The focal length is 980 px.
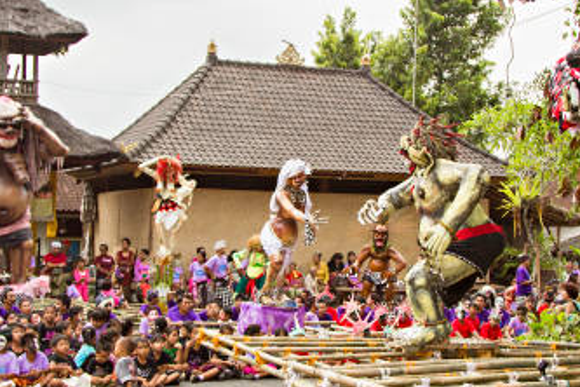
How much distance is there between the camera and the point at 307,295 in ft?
46.0

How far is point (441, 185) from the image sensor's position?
7.02m

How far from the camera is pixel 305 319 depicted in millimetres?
10932

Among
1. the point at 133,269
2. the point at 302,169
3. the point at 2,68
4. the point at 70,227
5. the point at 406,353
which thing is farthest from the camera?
the point at 70,227

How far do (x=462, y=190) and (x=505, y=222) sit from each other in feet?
47.9

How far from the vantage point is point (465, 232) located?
7.18 meters

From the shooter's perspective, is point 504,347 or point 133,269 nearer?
point 504,347

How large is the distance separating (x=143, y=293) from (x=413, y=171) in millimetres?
8255

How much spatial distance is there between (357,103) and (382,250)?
11.6 m

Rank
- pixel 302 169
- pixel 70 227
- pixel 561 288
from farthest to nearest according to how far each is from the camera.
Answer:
pixel 70 227, pixel 561 288, pixel 302 169

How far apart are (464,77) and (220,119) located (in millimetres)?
13074

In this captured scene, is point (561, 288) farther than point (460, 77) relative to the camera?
No

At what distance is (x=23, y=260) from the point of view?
1248 centimetres

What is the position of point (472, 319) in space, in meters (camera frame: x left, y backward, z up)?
(-1.63, -8.73, -1.13)

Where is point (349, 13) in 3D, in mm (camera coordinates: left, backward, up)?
(-2069, -34114, 6303)

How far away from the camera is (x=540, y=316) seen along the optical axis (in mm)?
11436

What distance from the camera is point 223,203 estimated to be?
62.1 feet

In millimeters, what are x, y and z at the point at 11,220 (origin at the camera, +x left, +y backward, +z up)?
(3502, -12234, -339)

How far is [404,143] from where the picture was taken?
726 cm

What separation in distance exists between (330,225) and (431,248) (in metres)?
13.1

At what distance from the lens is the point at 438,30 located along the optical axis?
3144cm

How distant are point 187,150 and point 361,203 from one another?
3890 mm

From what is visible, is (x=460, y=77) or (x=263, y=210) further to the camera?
(x=460, y=77)
